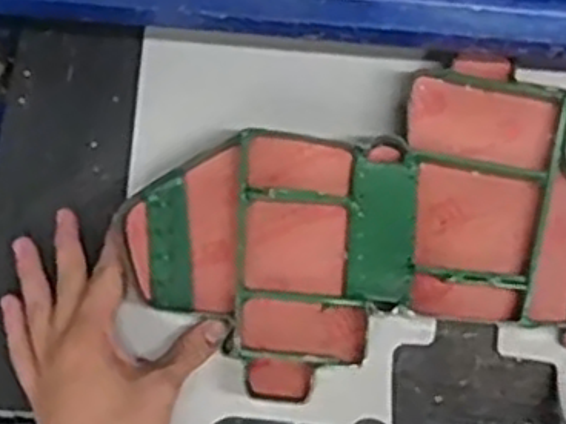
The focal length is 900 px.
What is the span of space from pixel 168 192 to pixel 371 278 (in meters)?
0.14

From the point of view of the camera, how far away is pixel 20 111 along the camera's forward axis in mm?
619

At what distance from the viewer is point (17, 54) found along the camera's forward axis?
0.63 meters

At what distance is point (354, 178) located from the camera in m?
0.57

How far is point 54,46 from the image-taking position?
24.78 inches

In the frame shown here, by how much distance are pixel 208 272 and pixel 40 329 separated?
0.10 metres

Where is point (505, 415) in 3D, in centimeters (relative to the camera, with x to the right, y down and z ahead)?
(13.8, 12.7, 56.0)

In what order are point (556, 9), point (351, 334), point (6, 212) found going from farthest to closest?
point (6, 212)
point (351, 334)
point (556, 9)

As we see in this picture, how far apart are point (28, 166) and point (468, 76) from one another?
0.966ft

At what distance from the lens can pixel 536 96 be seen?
561 millimetres

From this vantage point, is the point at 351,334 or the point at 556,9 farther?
the point at 351,334

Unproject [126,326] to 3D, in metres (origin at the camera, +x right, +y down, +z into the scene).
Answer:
(-0.096, 0.071, 0.582)

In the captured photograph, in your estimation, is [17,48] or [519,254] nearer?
[519,254]

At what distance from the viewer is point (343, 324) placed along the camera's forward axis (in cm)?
55.1

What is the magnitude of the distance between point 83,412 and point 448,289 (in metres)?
0.22

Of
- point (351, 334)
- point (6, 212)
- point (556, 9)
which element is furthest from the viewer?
point (6, 212)

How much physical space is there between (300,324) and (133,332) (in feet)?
0.35

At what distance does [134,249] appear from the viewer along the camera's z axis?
22.35 inches

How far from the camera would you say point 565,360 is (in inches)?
21.79

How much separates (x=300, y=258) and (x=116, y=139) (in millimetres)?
150

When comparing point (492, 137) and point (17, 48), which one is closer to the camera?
point (492, 137)

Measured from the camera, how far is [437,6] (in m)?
0.49

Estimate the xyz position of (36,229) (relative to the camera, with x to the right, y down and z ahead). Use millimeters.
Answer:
(-157, 10, 600)
